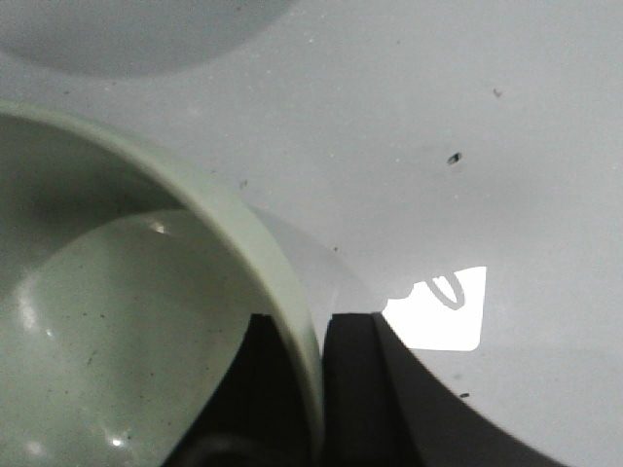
The distance between the lens and the point at [565, 333] is 16 centimetres.
The distance between the lens and the point at [167, 278] is 16 centimetres.
The distance between the lens and the point at [224, 366] is 16 centimetres.
